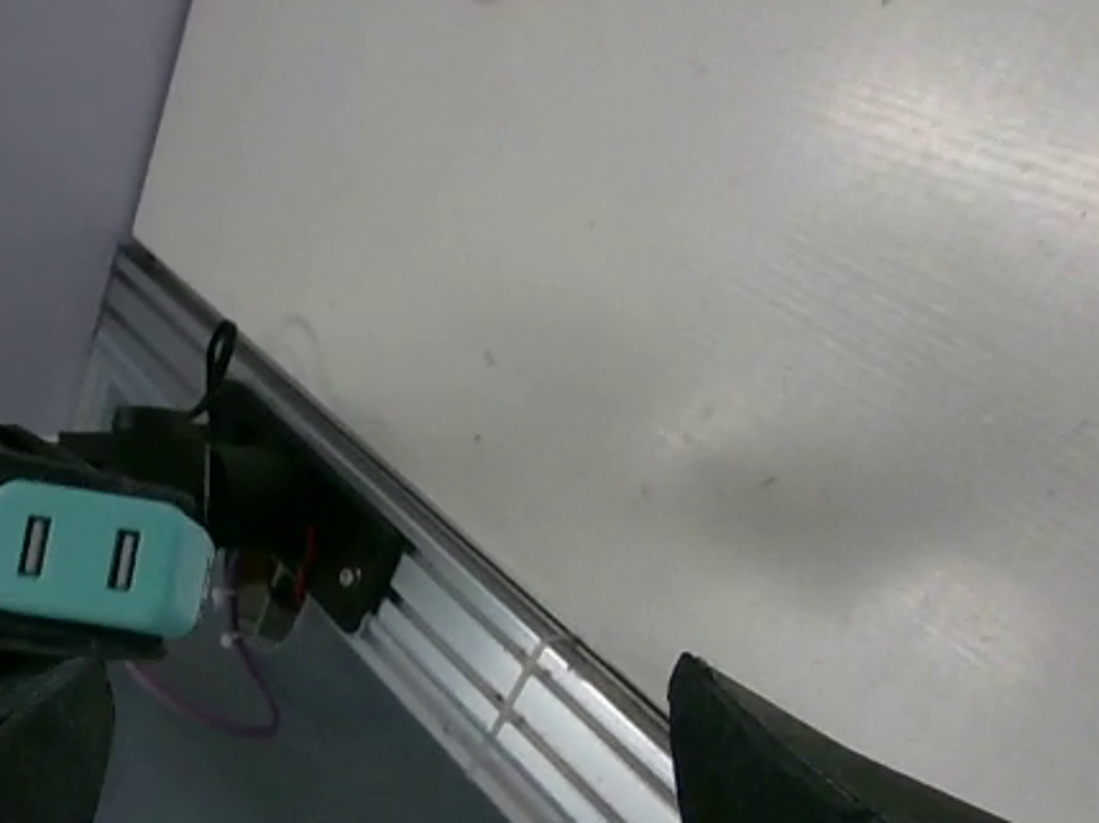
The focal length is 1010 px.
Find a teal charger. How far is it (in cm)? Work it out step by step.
Position in the image: (70, 555)
Edges: (83, 622), (105, 493)
Size in pixels = √((105 - 83)² + (622 - 493)²) = 131 px
Real size ≈ 2.6 cm
Depth = focal length · real size / size in pixels = 1010 · 2.6 / 131 = 20.0 cm
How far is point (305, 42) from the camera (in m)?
0.611
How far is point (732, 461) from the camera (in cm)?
41.4
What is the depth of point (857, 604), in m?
0.378
